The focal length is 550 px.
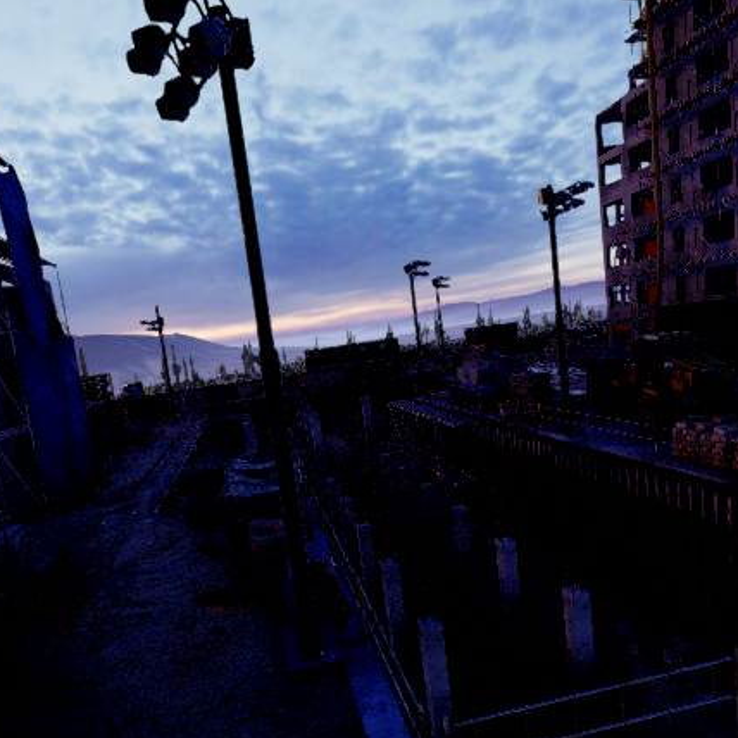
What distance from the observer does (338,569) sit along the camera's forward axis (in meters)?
14.0

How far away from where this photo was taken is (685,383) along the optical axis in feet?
71.3

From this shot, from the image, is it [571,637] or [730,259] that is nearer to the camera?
[571,637]

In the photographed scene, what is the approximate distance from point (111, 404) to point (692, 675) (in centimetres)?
4114

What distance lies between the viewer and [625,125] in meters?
54.6

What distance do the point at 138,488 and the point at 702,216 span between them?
4684 cm

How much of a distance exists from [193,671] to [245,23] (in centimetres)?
1168

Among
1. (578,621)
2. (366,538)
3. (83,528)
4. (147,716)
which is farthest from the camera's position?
(366,538)

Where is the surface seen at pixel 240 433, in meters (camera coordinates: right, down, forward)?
(-16.48, 8.45, 68.33)

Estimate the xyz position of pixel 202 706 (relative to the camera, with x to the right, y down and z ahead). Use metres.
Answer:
(-2.85, 5.76, 8.77)

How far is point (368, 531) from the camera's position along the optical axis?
26362 mm

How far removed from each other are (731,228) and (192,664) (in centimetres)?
5310

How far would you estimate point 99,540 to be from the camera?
1830 cm

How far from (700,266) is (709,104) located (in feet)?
39.4

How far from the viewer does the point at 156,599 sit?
13257mm

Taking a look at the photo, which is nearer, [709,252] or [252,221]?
[252,221]

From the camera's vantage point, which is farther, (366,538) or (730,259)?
(730,259)

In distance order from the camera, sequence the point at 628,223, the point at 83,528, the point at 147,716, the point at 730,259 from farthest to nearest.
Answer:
the point at 628,223
the point at 730,259
the point at 83,528
the point at 147,716

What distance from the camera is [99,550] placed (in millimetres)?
17325

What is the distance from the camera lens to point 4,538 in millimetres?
13395

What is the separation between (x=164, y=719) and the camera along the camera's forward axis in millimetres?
8493

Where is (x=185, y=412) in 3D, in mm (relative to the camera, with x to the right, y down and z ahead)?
(-19107, 4747, 55495)

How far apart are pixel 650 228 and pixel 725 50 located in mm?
13572
